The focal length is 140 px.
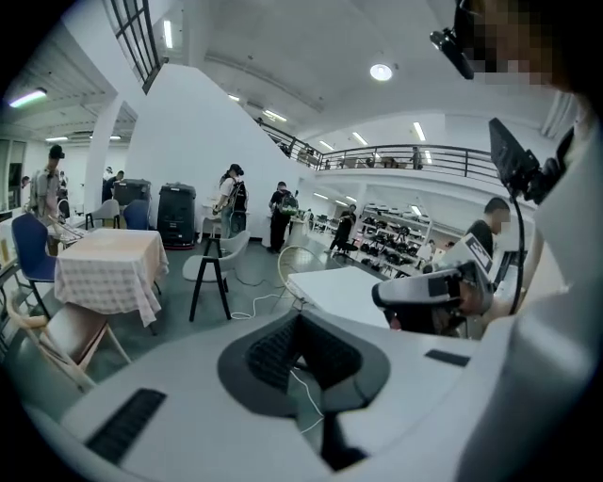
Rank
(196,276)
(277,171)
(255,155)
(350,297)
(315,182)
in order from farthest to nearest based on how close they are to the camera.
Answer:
(315,182)
(277,171)
(255,155)
(196,276)
(350,297)

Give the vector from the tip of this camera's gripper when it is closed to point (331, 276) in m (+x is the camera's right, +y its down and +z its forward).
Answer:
(0.181, 0.150, 0.702)

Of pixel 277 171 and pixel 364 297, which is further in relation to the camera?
pixel 277 171

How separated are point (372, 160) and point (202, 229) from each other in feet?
16.068

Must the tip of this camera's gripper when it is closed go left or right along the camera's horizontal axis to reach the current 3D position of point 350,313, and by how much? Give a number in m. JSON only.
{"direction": "right", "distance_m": 0.192}

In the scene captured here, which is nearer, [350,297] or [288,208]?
[350,297]

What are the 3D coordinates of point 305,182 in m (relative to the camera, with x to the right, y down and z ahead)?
(0.279, -2.461, 5.589)

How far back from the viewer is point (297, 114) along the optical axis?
5.224 meters

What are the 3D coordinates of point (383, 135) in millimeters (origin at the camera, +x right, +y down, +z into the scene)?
(3522, -4439, 4555)

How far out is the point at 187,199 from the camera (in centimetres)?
184.2

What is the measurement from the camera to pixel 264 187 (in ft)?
10.358

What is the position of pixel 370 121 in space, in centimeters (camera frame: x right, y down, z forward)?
(261.1, -437.5, 393.3)

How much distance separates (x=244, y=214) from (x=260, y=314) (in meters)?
1.694

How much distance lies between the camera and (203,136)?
207.6 centimetres

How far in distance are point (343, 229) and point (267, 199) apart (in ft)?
6.982

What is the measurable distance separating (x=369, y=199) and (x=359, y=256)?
5.922 feet

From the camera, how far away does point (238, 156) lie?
2.624 m

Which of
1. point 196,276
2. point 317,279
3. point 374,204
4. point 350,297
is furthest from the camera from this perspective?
point 374,204

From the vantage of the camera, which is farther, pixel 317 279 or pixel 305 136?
pixel 305 136

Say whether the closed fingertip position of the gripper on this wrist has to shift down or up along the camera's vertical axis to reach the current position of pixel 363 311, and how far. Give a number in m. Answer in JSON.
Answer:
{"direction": "down", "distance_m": 0.236}

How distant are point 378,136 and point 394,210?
405.1 centimetres

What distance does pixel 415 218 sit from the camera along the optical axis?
2.879m

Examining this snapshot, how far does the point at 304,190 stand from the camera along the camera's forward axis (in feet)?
18.767

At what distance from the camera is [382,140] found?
474.7 centimetres

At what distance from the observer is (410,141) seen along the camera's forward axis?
4.082 m

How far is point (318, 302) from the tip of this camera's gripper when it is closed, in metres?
0.475

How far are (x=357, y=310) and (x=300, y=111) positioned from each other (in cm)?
751.1
